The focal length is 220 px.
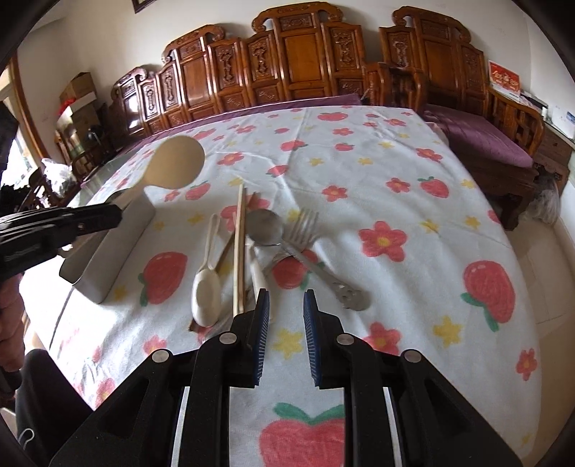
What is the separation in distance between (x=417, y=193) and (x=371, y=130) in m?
0.231

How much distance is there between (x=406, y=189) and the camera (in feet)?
0.887

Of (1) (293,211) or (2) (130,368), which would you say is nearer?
(2) (130,368)

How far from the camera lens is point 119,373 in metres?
0.162

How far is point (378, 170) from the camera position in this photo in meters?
0.308

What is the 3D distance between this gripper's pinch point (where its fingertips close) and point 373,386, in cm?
8.1

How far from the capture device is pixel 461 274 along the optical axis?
6.89 inches

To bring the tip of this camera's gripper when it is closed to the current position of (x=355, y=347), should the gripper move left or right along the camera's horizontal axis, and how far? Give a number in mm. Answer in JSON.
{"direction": "right", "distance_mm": 24}

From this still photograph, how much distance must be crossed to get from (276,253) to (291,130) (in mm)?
353

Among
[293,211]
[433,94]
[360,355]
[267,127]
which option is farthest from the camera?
[433,94]

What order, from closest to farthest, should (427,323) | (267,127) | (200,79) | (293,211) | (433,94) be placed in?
(427,323) < (293,211) < (267,127) < (433,94) < (200,79)

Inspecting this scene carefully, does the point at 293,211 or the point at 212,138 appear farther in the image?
the point at 212,138

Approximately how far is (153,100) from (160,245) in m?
1.651

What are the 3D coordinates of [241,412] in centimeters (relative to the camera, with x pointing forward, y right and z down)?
(13.7, -3.6, 13.7)

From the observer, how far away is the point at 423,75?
466 millimetres

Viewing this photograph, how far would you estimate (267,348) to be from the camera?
0.172 meters

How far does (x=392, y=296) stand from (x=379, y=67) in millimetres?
732

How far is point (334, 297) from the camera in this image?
19.3 cm

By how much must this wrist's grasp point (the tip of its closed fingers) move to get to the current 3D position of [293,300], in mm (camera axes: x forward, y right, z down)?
(69, 5, 17)

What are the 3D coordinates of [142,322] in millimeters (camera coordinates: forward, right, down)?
(205, -167, 92)

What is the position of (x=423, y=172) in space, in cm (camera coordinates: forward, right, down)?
(29.0, 21.7, -11.0)

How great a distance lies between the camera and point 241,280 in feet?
0.681

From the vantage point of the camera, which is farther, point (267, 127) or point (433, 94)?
point (433, 94)

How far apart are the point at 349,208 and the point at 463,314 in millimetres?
181

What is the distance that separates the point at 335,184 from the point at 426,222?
0.136 metres

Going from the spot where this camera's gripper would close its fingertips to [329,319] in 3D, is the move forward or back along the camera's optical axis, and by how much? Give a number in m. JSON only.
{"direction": "back", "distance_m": 0.034}

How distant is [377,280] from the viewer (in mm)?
195
